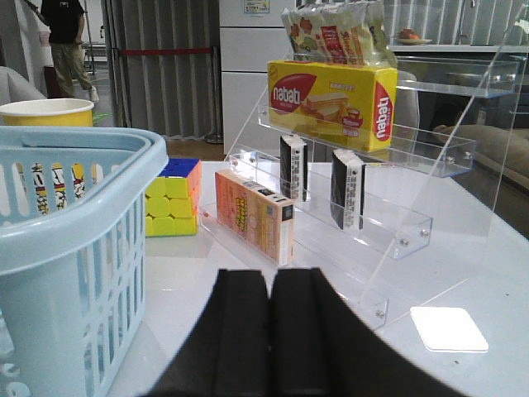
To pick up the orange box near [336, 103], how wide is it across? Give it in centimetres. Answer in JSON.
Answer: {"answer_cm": 9.1}
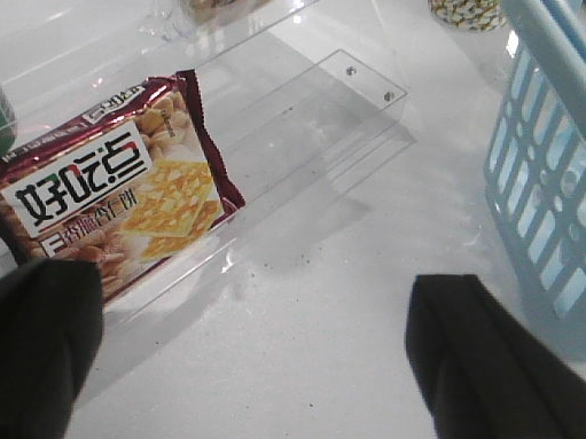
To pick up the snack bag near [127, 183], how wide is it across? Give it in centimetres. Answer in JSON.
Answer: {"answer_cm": 13.6}
